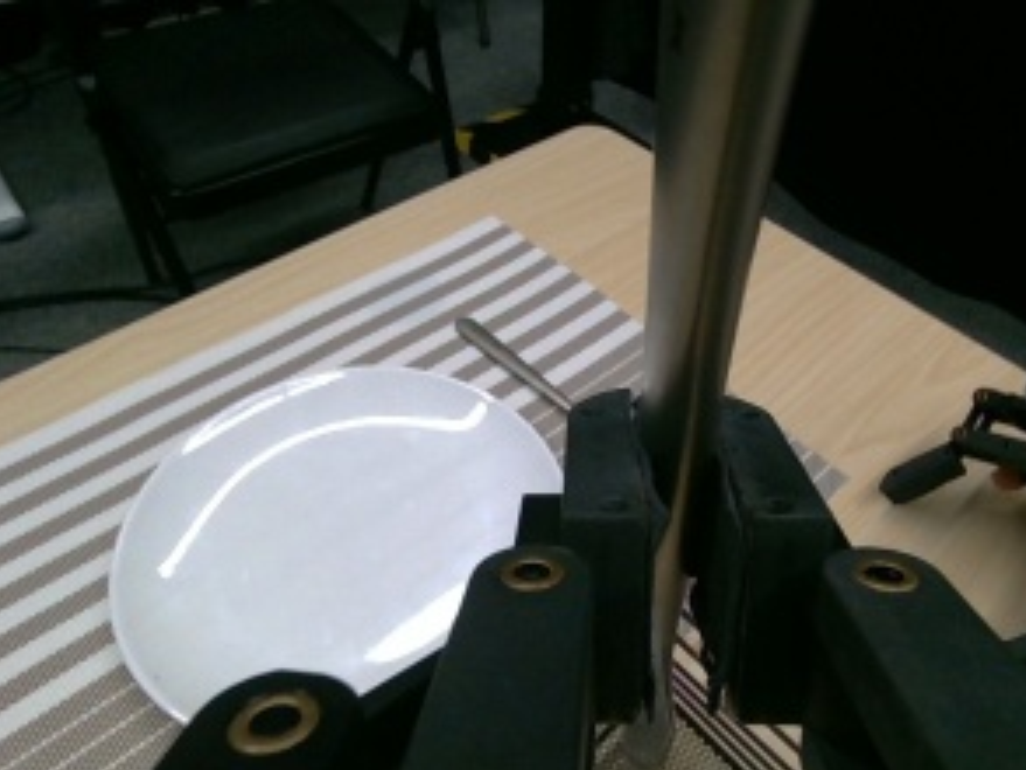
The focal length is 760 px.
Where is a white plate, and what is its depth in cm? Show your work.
Pixel: (320, 516)
Edge pixels: (123, 657), (517, 415)
Apparent size = sqrt((517 - 123)^2 + (657 - 415)^2) = 462 px
True size: about 19.8 cm
Depth = focal length * true size / apparent size = 760 * 19.8 / 462 = 32.6 cm
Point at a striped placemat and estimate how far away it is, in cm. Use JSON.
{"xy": [15, 736], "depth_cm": 29.4}
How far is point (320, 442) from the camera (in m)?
0.39
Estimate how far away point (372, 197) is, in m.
1.50
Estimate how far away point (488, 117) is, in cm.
178.7
